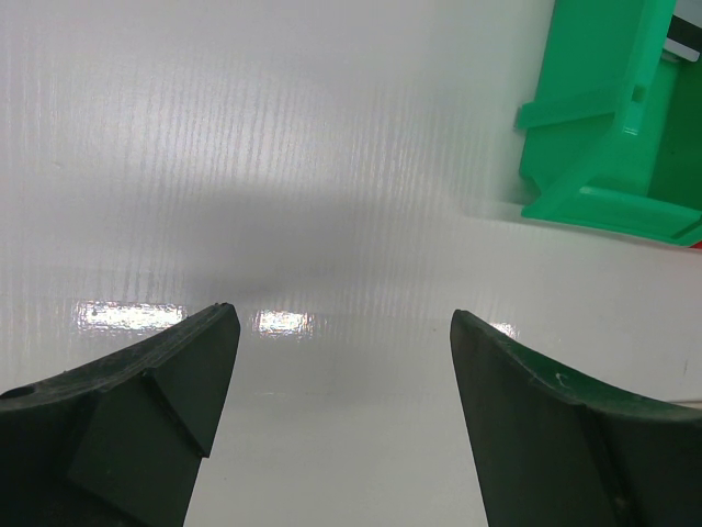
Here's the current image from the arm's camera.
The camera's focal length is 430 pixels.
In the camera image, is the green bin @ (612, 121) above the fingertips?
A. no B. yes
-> B
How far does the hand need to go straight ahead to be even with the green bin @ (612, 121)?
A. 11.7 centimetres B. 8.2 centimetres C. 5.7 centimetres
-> B
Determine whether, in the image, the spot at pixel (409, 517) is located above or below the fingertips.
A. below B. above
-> A
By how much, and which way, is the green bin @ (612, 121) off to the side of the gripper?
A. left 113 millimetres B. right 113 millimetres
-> B
